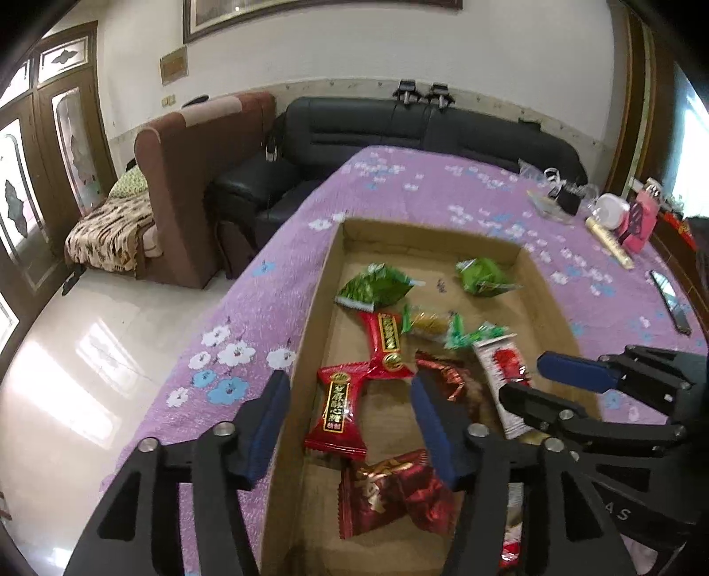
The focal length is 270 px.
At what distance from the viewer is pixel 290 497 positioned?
0.116 metres

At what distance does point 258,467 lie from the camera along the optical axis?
6.3 cm

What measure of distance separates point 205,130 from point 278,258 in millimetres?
1117

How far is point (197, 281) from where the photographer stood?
1238 millimetres

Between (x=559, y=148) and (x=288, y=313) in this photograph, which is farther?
(x=559, y=148)

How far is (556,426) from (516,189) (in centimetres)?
56.6

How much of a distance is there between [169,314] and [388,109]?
1.561 metres

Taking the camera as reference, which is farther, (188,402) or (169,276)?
(169,276)

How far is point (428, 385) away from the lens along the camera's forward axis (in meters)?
0.097

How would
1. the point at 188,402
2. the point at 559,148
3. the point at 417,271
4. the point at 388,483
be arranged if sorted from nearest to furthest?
the point at 388,483, the point at 188,402, the point at 417,271, the point at 559,148

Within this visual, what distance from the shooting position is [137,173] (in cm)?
147.6

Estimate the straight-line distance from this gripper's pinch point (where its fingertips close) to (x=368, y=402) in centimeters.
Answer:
4.9

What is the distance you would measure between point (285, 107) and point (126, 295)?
1.579 meters

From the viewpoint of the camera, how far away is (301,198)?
1173 mm

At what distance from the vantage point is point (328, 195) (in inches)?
14.69

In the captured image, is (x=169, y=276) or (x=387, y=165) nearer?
(x=387, y=165)

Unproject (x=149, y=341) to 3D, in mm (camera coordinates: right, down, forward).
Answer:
(-1020, 182, 1096)

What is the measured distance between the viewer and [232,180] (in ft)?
3.430

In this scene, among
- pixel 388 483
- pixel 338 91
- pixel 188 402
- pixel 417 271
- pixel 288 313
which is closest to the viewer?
pixel 388 483

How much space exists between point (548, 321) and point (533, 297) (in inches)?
1.39

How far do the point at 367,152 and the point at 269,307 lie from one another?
0.500 m

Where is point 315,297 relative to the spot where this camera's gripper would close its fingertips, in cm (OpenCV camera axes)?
(-2.4, -4.0, 5.5)

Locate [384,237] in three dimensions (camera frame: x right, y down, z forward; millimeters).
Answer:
(34, -69, 270)

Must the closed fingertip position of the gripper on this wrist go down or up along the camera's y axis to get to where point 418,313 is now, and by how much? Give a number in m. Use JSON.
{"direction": "up", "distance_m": 0.029}

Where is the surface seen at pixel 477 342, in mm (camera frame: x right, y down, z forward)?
(88, 25, 173)

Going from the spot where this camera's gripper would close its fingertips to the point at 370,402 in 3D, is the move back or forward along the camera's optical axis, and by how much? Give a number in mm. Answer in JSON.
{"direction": "forward", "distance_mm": 38}

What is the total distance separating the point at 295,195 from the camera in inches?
47.24
